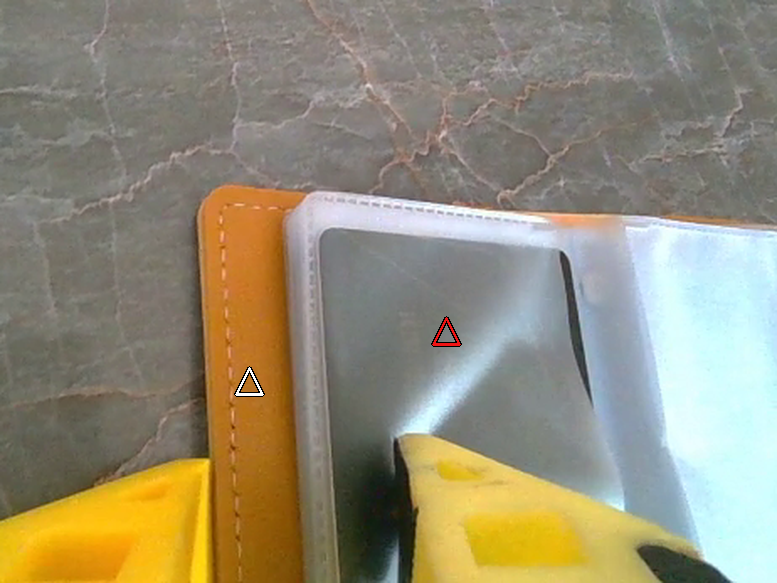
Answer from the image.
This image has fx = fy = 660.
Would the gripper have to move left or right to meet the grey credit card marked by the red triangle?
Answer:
right
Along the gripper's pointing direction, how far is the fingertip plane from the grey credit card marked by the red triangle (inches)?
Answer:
0.9
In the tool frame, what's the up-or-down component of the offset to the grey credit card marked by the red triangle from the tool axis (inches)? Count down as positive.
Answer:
-0.3
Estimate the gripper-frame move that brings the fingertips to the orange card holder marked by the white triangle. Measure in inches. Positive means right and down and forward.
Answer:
(-0.4, -0.3, +0.4)
